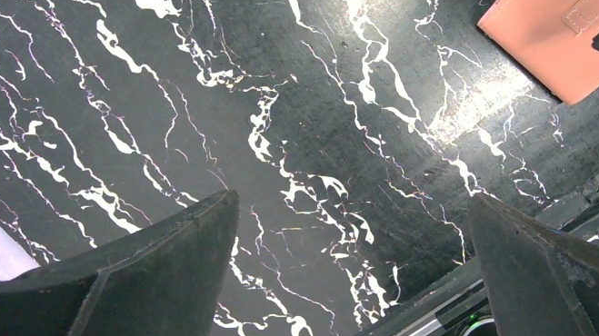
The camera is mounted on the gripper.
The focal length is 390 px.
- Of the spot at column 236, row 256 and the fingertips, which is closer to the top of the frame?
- the fingertips
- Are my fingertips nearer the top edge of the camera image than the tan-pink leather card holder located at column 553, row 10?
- no
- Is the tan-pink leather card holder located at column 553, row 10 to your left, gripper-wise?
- no
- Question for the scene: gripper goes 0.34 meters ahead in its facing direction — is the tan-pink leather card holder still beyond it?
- no
